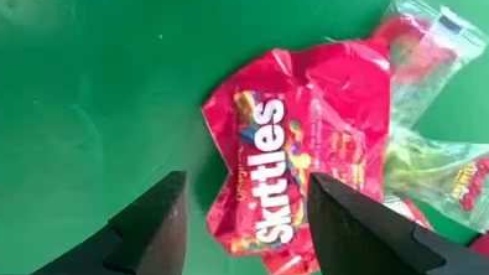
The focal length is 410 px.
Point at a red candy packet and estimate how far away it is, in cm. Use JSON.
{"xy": [297, 112], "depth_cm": 14.0}
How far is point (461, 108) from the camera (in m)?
0.18
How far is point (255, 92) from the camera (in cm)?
14.0
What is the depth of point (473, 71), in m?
0.18
